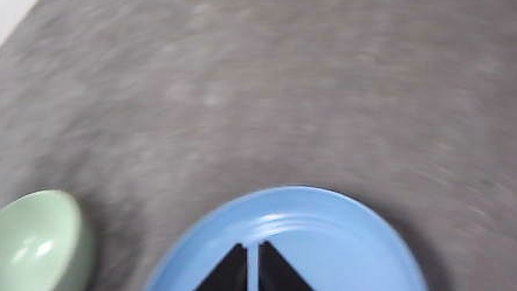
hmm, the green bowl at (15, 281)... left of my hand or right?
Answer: left
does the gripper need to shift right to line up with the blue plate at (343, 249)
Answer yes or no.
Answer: yes
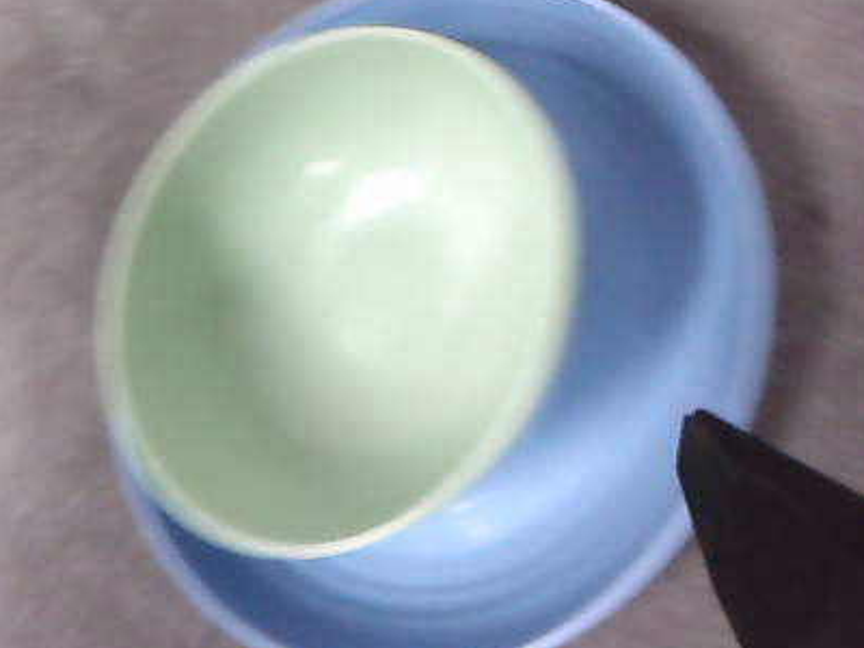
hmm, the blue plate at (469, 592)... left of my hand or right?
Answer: right
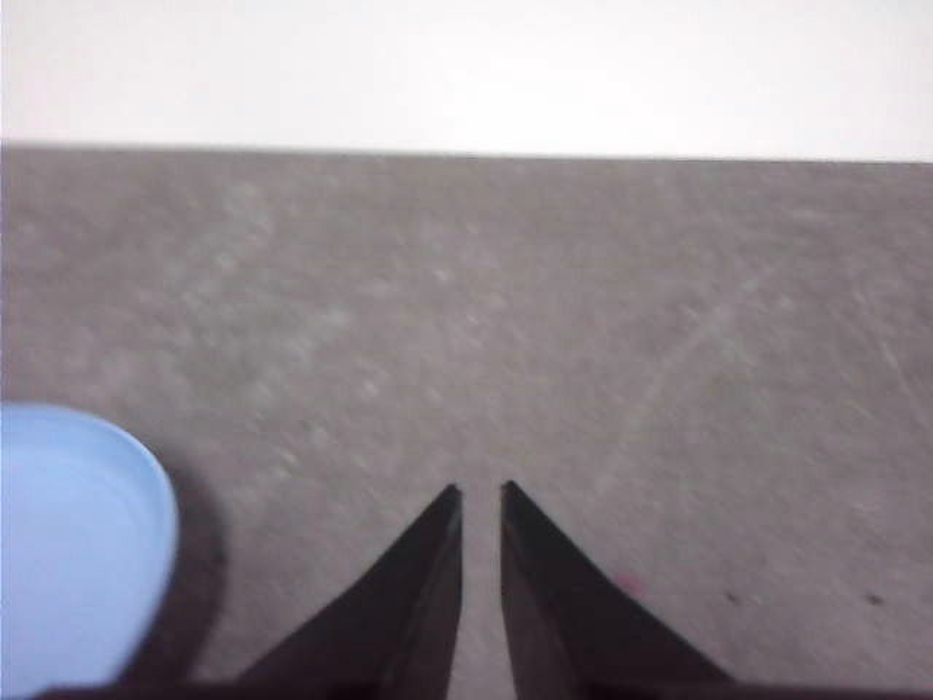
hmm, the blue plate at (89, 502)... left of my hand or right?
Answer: left
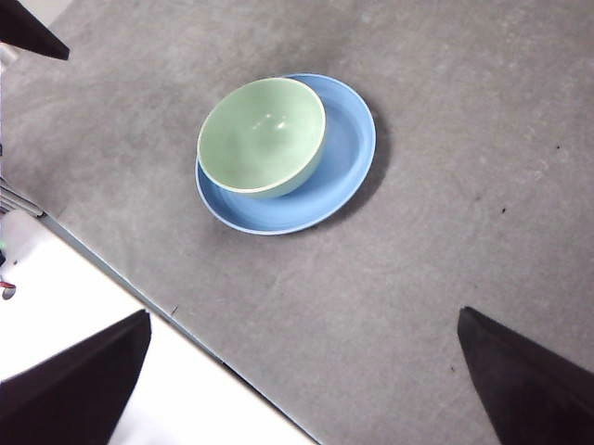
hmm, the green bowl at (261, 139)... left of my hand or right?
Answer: left
